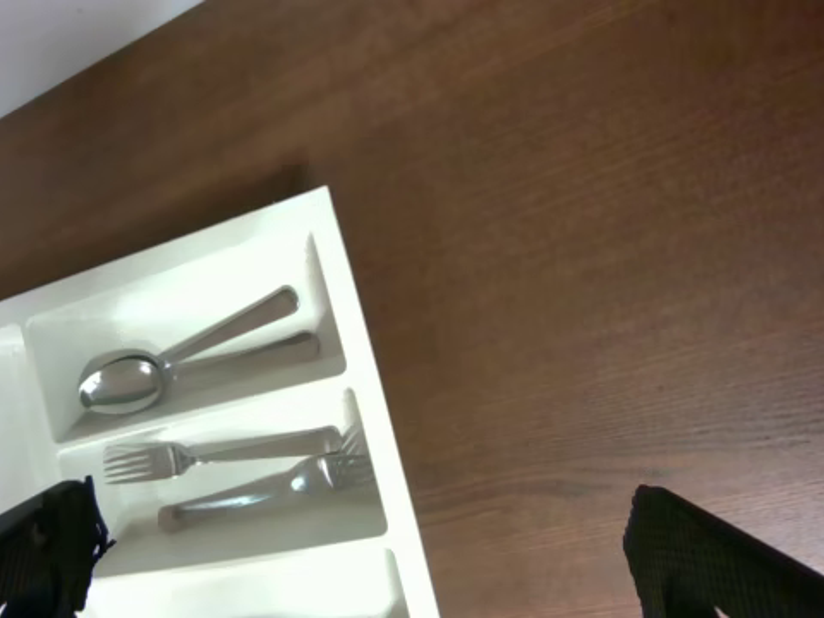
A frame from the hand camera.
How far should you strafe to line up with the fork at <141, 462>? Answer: Left by 17.1 centimeters
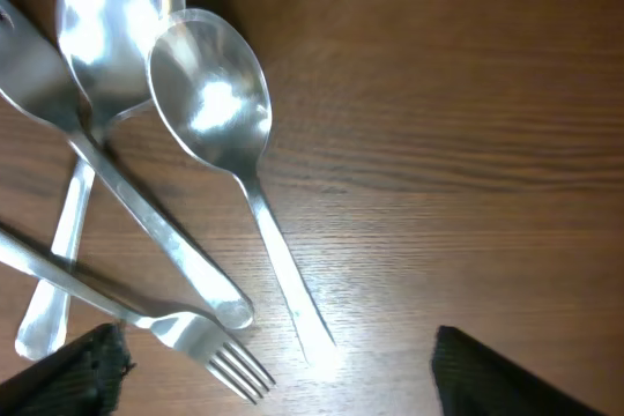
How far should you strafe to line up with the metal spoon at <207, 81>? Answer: Left by 2.8 centimeters
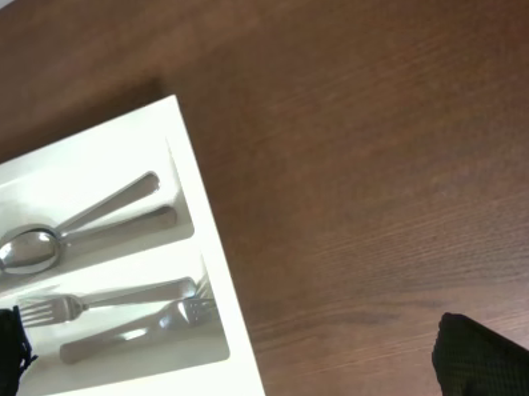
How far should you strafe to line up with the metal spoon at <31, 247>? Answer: Left by 19.7 centimeters
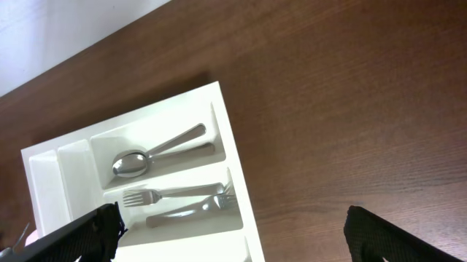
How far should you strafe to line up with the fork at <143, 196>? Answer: Left by 16.3 centimeters
